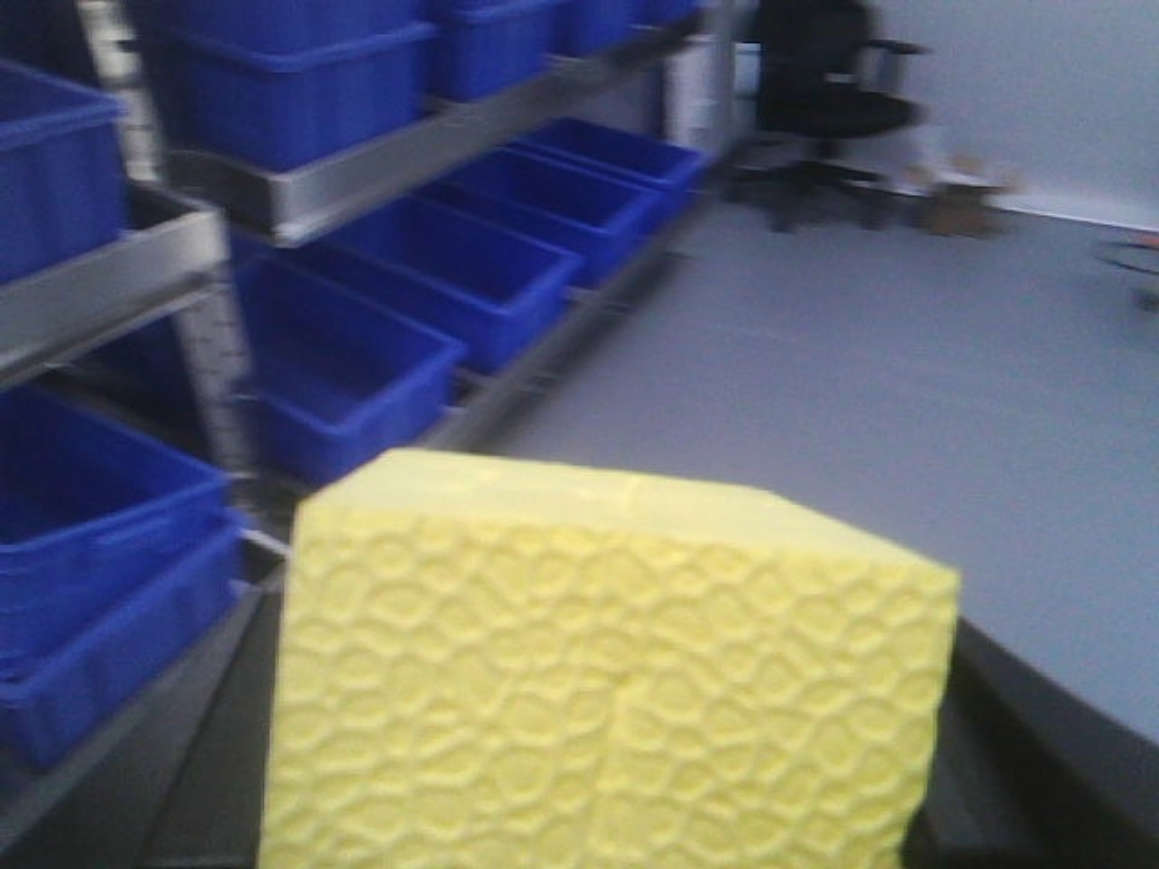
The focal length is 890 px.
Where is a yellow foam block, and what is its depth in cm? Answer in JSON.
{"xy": [598, 688], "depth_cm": 8.3}
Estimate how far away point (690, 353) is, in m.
2.476
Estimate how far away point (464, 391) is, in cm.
180.7
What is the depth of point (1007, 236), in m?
3.241
